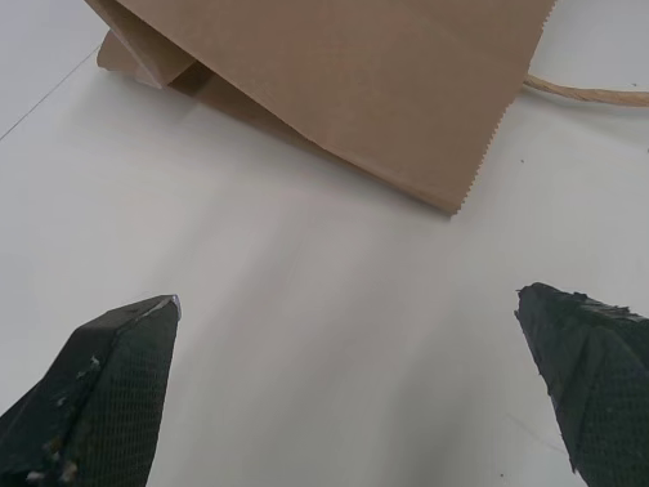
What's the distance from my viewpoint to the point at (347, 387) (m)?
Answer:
I'd estimate 0.155 meters.
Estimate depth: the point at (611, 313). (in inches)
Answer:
I'd say 3.1 inches.
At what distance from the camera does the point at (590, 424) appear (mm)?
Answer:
78 millimeters.
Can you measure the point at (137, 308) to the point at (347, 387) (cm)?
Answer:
Roughly 8.3 centimeters in a straight line.
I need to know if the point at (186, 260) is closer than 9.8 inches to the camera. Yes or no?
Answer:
Yes
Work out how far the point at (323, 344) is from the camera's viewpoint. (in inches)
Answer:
Roughly 6.4 inches.
